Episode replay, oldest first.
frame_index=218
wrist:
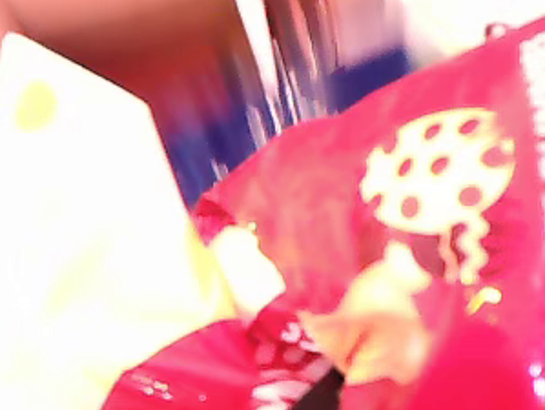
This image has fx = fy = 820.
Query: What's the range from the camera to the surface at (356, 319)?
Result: Close to 9.5cm.
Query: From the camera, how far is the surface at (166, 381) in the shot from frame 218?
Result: Around 11.8cm.
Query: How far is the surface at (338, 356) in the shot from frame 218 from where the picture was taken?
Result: 9.9cm.
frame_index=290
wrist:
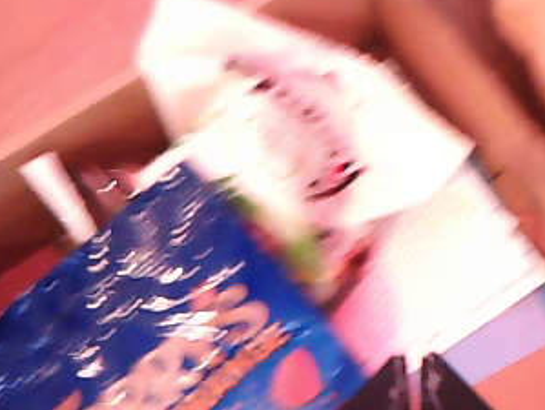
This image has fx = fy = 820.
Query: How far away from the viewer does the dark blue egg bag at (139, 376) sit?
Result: I'd say 25.0cm.
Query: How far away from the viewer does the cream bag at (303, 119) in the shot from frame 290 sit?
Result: Its depth is about 26.1cm.
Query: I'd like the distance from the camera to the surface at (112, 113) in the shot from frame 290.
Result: About 27.5cm from the camera.
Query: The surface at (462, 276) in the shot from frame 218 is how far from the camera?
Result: 8.8cm, roughly.
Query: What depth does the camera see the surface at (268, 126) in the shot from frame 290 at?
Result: The depth is 25.3cm.
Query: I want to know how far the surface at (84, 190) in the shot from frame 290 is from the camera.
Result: It's about 27.2cm away.
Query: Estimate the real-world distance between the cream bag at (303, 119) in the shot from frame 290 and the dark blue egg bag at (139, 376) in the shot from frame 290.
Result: Somewhere around 9.2cm.
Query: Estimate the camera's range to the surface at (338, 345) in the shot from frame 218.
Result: Maybe 9.9cm.
